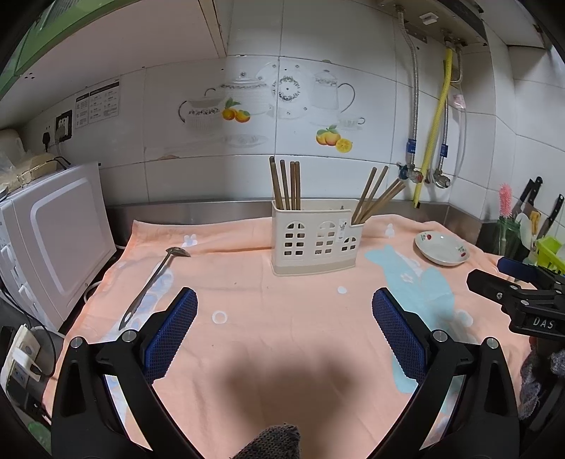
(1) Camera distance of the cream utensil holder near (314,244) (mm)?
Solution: 420 mm
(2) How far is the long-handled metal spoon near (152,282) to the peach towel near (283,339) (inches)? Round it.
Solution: 11 in
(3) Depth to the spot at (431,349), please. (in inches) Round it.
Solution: 2 in
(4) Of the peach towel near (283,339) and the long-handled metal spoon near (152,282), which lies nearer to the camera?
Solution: the peach towel
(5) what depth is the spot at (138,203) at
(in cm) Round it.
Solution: 47 cm
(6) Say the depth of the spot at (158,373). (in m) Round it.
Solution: 0.06 m
